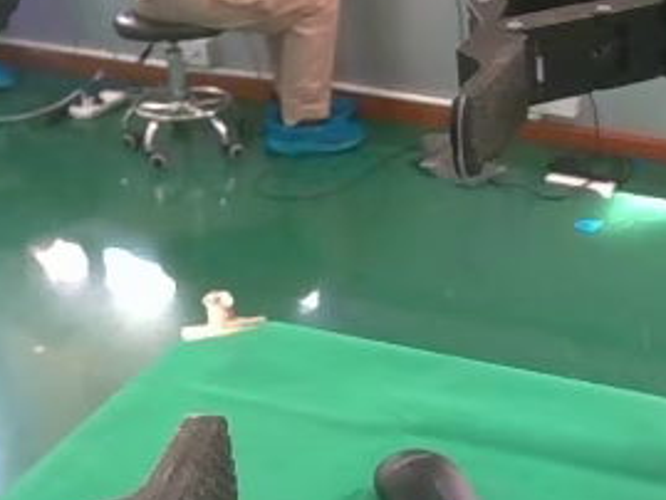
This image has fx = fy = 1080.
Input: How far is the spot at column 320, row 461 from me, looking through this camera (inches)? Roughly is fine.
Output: 32 in
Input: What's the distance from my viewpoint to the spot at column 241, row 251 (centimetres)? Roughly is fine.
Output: 296 cm
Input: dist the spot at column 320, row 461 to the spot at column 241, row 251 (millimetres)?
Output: 2162 mm
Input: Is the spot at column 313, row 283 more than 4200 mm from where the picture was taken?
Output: No
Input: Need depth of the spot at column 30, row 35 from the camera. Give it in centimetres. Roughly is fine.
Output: 445 cm
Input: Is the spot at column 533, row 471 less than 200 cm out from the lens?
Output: Yes
